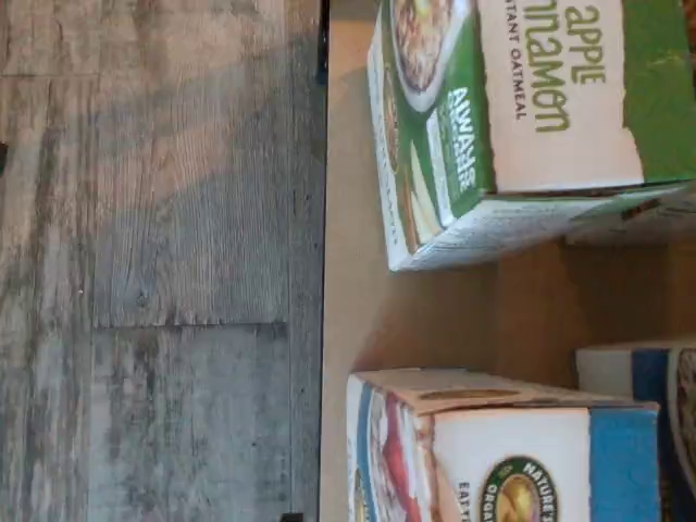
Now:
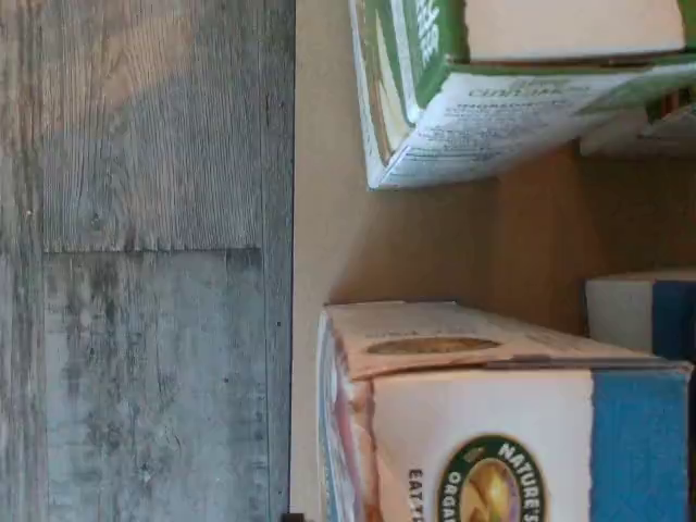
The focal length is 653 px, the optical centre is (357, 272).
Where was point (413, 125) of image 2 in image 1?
[446, 228]
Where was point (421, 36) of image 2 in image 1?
[459, 172]
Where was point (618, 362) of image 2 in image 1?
[607, 403]
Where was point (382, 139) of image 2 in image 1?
[411, 234]
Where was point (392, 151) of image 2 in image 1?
[420, 244]
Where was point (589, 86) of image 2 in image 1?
[579, 206]
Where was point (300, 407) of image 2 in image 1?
[329, 464]
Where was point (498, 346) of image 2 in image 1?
[517, 393]
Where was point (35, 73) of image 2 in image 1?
[92, 170]
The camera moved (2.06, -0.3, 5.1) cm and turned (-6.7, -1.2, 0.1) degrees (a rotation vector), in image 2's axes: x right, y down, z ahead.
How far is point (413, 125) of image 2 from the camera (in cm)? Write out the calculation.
Same point in image 1: (446, 228)
Lens distortion: small
Corrected for the turn = (446, 228) rotated by (6.7, 1.2, -0.1) degrees = (461, 150)
Shift in x = 461 − 413 = 48 px
Pixels from centre = 461 − 357 = 104 px
Depth = (focal length × move right − pixels from centre × move ahead) ÷ shift = (653 × 2.06 − 104 × 5.1) ÷ 48 = (1345.18 − 530.4) ÷ 48 = 814.78 ÷ 48 = 17.0 cm
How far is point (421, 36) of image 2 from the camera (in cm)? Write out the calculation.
Same point in image 1: (459, 172)
Lens distortion: small
Corrected for the turn = (459, 172) rotated by (6.7, 1.2, -0.1) degrees = (476, 91)
Shift in x = 476 − 421 = 55 px
Pixels from centre = 476 − 357 = 119 px
Depth = (focal length × move right − pixels from centre × move ahead) ÷ shift = (653 × 2.06 − 119 × 5.1) ÷ 55 = (1345.18 − 606.9) ÷ 55 = 738.28 ÷ 55 = 13.4 cm
